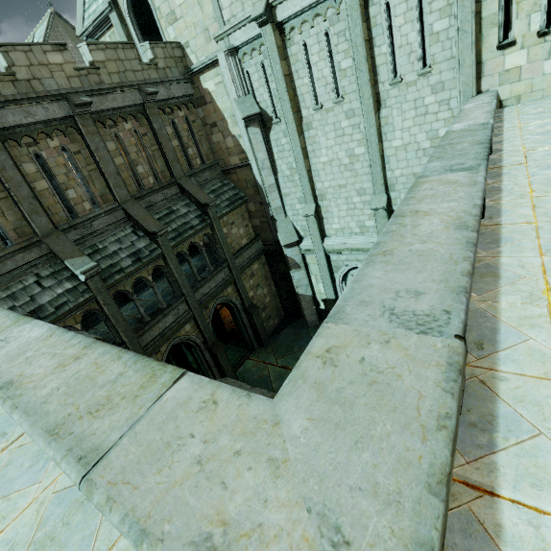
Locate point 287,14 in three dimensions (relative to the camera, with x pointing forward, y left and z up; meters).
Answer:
(11.69, -0.45, 10.08)

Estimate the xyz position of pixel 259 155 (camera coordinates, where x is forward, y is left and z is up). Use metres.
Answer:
(15.03, 0.80, 5.91)

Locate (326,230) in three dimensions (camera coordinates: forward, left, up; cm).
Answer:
(1582, -262, 231)

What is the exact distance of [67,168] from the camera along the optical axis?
11071 millimetres

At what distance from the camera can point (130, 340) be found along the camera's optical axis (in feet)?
38.6

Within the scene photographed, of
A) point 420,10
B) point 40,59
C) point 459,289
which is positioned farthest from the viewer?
point 420,10

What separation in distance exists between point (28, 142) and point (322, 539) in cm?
1356

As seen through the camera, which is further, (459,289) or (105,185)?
(105,185)

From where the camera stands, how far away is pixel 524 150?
19.5 feet

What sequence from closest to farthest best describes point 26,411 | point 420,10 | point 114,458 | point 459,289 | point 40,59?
point 114,458 → point 459,289 → point 26,411 → point 40,59 → point 420,10

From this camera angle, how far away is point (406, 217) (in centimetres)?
333

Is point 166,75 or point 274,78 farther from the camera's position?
point 166,75

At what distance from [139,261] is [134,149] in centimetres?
513

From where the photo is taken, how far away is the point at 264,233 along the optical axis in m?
18.4

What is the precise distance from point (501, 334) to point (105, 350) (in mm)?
3251

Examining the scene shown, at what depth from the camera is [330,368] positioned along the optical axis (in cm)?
180

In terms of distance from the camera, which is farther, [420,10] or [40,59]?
[420,10]

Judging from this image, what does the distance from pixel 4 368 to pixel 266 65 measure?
1469cm

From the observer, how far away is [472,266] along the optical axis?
2.32m

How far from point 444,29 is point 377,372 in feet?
42.2

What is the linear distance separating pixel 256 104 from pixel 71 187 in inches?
343

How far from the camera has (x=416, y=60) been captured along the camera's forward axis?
1074 centimetres

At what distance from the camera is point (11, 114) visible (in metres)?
9.49
